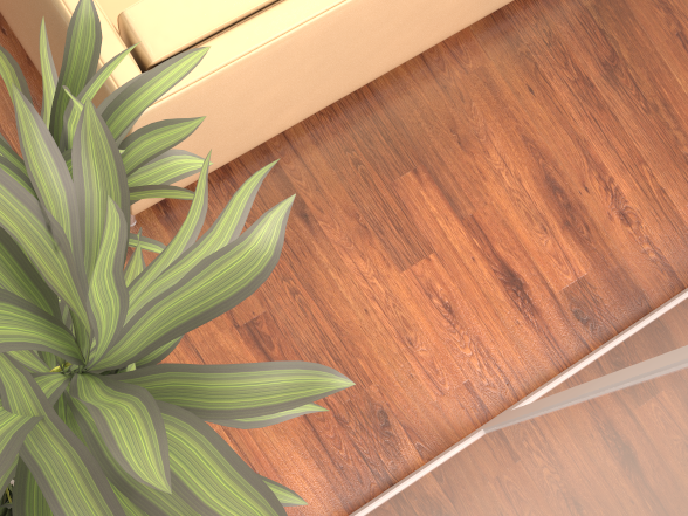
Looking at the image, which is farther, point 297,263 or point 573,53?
point 573,53

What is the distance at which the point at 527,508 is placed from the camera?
1.43 m

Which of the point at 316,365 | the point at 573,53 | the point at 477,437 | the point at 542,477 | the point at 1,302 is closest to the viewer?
the point at 1,302

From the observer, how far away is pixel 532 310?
3.10 metres

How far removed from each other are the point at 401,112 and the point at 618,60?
735 mm

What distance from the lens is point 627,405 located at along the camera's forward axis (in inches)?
69.7

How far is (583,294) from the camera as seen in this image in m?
3.15

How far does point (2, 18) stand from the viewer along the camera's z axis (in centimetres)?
303

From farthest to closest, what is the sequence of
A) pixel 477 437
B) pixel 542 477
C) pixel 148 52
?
1. pixel 477 437
2. pixel 148 52
3. pixel 542 477

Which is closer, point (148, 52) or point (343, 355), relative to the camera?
point (148, 52)

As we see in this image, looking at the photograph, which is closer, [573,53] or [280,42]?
[280,42]

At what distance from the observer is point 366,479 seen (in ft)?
9.41

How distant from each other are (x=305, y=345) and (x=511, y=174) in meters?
0.83

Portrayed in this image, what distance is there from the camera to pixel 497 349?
305 cm

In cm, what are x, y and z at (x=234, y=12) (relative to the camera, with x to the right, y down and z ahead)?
(-23, -51, 226)

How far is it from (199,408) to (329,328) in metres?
1.88

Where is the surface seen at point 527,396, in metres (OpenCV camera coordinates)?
(0.53, 0.40, 2.99)

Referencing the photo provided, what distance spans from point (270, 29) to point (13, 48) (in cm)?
106

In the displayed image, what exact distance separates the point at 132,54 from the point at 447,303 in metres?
1.20

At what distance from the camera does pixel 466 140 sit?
3209 mm

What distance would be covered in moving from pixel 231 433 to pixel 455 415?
2.15 feet

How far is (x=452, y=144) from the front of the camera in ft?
10.5

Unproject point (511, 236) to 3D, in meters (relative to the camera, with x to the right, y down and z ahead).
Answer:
(0.50, -0.06, 3.15)
